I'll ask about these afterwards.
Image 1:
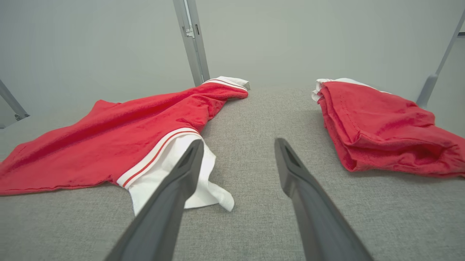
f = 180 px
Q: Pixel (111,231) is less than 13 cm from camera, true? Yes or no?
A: no
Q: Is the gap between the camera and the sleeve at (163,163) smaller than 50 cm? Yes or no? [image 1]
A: yes
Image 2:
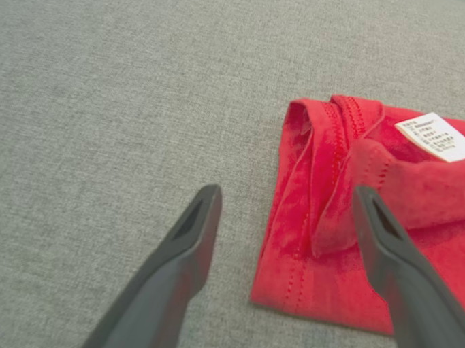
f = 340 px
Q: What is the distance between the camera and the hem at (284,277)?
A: 12.0 cm
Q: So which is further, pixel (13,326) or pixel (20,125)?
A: pixel (20,125)
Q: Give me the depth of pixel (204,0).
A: 25.1 cm
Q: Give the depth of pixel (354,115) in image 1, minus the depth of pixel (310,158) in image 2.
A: 9.2 cm
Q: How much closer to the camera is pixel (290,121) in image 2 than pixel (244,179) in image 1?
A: 5.4 cm
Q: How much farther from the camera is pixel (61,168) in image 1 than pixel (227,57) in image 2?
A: 5.9 cm
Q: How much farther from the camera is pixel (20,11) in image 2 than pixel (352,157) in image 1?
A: 3.2 cm
